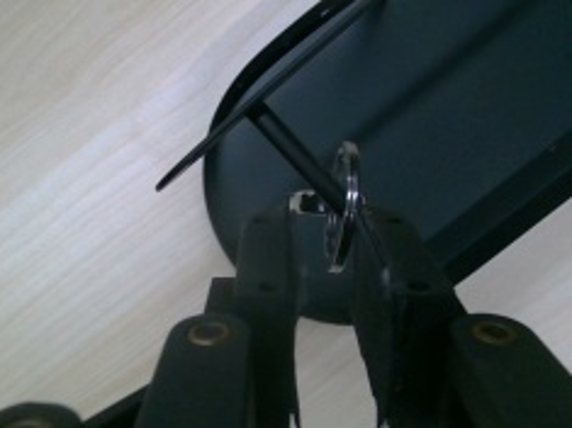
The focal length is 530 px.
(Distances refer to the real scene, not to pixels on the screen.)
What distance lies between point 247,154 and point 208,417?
23.1 centimetres

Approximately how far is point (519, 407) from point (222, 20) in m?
0.256

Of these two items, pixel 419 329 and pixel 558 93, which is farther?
pixel 558 93

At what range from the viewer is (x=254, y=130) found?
0.281 m

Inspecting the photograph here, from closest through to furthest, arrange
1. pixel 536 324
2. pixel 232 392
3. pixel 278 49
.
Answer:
1. pixel 232 392
2. pixel 278 49
3. pixel 536 324

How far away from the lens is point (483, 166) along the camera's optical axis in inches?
11.44

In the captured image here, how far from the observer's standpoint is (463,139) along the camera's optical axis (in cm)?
28.8

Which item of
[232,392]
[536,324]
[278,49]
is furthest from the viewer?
[536,324]

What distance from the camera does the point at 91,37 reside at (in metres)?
0.274

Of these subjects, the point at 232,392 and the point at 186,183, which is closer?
the point at 232,392

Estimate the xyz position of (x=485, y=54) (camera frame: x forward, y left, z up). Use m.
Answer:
(0.283, -0.106, 0.085)

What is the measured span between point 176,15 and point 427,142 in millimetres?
149

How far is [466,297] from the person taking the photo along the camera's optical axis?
0.300 meters

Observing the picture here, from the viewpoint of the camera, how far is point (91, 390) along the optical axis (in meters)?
0.296

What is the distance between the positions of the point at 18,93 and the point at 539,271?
301 millimetres

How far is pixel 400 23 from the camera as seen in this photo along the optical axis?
0.913 ft

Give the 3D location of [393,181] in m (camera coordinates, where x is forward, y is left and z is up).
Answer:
(0.289, -0.058, 0.018)

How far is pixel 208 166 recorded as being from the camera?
281mm

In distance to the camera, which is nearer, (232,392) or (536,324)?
(232,392)

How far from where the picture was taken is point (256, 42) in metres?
0.279

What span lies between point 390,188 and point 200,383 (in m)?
0.238

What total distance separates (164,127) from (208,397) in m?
0.237

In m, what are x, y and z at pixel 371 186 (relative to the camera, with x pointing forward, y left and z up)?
(0.289, -0.046, 0.015)
